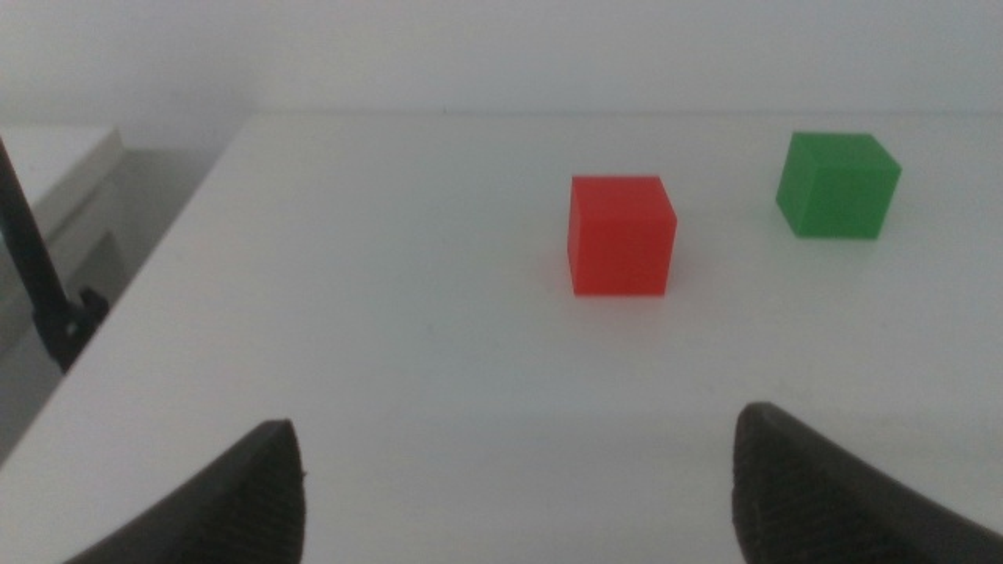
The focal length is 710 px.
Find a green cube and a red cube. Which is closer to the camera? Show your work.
Green cube: at (839, 185), depth: about 42.7 cm
Red cube: at (622, 235), depth: about 37.4 cm
Comparison: 37.4 < 42.7
Closer: red cube
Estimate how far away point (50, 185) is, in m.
0.50
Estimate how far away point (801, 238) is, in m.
0.44
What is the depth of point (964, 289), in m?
0.39
